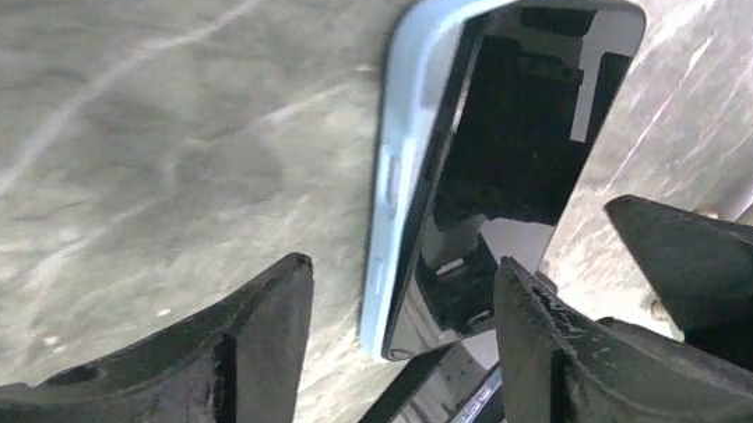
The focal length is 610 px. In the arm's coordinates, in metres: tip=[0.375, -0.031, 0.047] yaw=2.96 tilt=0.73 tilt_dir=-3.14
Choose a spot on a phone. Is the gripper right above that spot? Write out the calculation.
Phone: pixel (552, 45)
Where the gripper would land: (315, 184)
Offset right in the image ≈ 0.074 m
Offset up in the image ≈ 0.025 m
Image right, in the arm's axes = (cos(yaw), sin(yaw)) = (cos(2.96), sin(2.96)) = (-0.984, 0.181)
Image up, in the arm's axes = (-sin(yaw), cos(yaw)) = (-0.181, -0.984)
Move = offset right · image right + offset up · image up = 0.074 · (-0.984, 0.181) + 0.025 · (-0.181, -0.984) = (-0.077, -0.011) m
Target = tip + move = (0.375, -0.031) + (-0.077, -0.011) = (0.298, -0.042) m
Distance to move = √((-0.077)² + (-0.011)²) = 0.078 m
Lined up (within 0.02 m)? 0.078 ≥ 0.02, so no
